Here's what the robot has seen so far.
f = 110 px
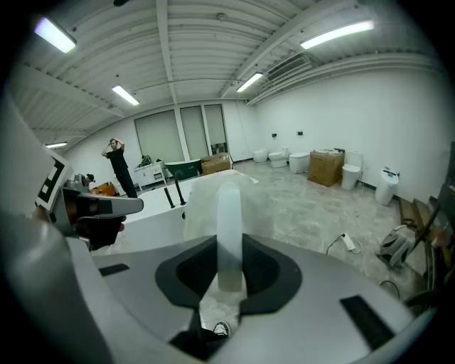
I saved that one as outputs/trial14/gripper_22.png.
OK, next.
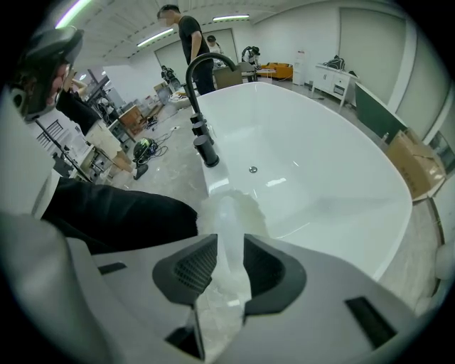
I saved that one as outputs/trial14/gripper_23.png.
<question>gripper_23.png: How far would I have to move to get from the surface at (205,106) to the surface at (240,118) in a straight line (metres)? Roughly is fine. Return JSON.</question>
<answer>{"estimate_m": 0.4}</answer>
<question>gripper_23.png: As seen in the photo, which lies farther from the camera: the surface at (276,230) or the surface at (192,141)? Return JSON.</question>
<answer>{"estimate": "surface at (192,141)"}</answer>
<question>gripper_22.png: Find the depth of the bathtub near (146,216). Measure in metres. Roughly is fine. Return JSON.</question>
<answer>{"estimate_m": 0.8}</answer>
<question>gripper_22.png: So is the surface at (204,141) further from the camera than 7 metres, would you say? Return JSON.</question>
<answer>{"estimate": false}</answer>
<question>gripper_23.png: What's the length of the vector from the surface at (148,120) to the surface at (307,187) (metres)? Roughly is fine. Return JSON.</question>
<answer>{"estimate_m": 3.7}</answer>
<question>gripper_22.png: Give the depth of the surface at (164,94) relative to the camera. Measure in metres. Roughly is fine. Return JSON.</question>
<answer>{"estimate_m": 2.6}</answer>
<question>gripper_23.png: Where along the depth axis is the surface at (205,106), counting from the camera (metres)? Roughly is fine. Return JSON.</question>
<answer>{"estimate_m": 0.9}</answer>
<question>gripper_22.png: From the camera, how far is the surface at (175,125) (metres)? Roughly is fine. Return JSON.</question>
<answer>{"estimate_m": 3.5}</answer>
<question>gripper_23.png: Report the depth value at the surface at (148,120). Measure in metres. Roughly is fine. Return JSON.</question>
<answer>{"estimate_m": 2.3}</answer>
